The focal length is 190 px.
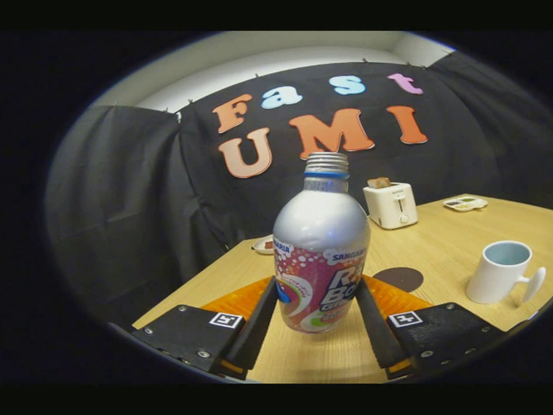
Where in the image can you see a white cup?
(499, 271)

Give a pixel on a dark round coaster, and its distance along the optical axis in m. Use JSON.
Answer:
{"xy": [398, 278], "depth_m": 0.250}

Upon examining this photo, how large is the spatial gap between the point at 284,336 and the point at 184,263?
3.128 ft

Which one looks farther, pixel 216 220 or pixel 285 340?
pixel 216 220

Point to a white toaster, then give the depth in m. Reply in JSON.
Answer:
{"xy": [391, 204], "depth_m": 0.489}

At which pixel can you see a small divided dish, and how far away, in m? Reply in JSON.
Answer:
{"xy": [465, 203], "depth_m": 0.395}

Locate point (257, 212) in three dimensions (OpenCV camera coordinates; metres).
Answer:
(-0.109, 0.030, 1.047)

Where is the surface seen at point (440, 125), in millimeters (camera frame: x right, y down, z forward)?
(785, -499, 585)

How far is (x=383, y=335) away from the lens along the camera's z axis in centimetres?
5.8

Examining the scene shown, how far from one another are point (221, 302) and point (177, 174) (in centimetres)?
113.2

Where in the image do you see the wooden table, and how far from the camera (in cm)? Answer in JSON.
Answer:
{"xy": [444, 242], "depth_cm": 28.8}

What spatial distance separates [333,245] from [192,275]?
3.697 feet

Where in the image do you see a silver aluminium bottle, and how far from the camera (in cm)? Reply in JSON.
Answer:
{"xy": [321, 230], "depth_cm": 9.7}

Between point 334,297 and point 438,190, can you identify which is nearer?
point 334,297

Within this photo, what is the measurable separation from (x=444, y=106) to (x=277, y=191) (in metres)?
1.092

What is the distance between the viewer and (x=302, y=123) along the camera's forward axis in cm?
86.5

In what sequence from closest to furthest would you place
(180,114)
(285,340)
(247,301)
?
(247,301)
(285,340)
(180,114)

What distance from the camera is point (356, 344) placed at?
0.153m

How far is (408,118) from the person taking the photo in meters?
0.658

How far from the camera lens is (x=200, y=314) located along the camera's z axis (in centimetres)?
7.9

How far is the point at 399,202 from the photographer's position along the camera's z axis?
47.6 centimetres

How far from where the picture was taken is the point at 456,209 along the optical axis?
39.4cm

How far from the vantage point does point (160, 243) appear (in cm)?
89.6
